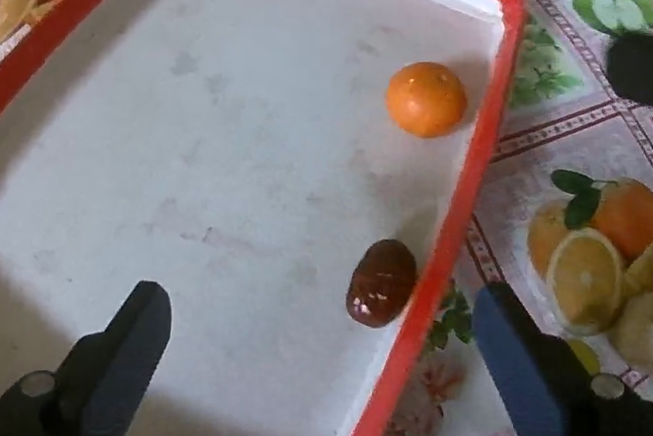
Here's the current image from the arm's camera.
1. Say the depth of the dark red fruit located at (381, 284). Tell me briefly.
Close to 6.0 inches.
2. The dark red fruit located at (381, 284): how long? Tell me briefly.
Approximately 1.2 inches.
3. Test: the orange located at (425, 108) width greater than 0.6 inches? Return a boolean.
true
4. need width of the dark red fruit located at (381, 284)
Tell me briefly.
0.8 inches, roughly.
